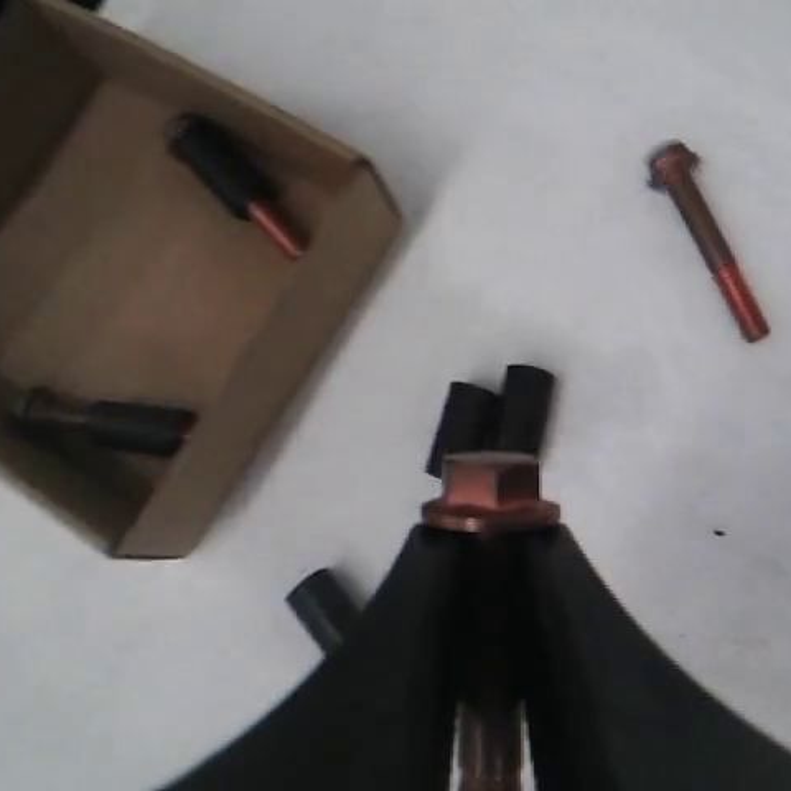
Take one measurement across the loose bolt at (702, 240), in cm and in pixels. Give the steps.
Actual span ≈ 7.9 cm
Opposite edges: (663, 146), (742, 336)
Span in pixels = √((742 − 663)² + (336 − 146)²) = 206 px
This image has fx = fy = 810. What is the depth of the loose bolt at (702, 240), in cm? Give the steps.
Distance from the camera = focal length × actual span / span in pixels = 810 × 7.9 / 206 = 31.1 cm
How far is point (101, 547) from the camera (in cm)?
25.9
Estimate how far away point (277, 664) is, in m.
0.29
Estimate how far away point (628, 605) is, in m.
0.28
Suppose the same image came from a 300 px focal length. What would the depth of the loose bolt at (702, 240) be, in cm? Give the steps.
Distance from the camera = focal length × actual span / span in pixels = 300 × 7.9 / 206 = 11.5 cm
